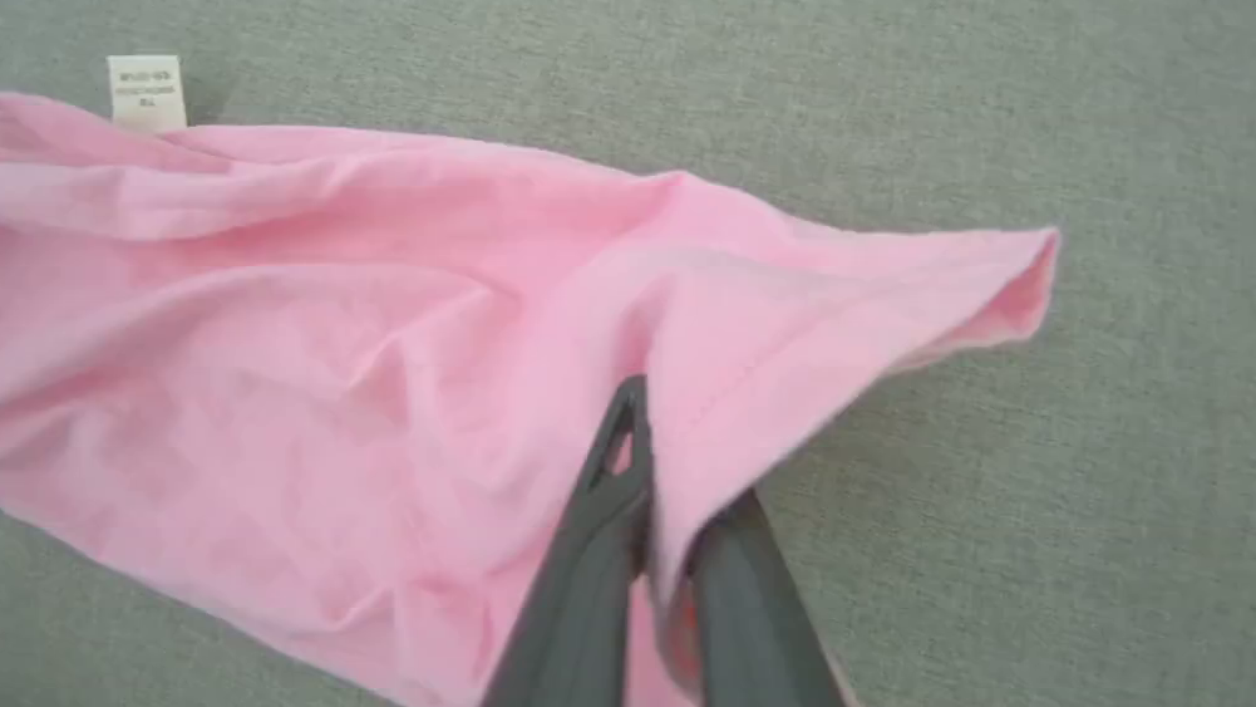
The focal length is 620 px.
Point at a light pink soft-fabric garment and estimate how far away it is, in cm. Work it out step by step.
Pixel: (251, 345)
Endpoints: (379, 692), (466, 141)
Size in pixels = √((466 - 379)² + (692 - 141)²) = 558 px
Actual size ≈ 14.6 cm
Depth = focal length · actual size / size in pixels = 620 · 14.6 / 558 = 16.2 cm
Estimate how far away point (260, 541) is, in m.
0.16
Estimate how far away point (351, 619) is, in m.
0.15
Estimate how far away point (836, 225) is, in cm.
18.5
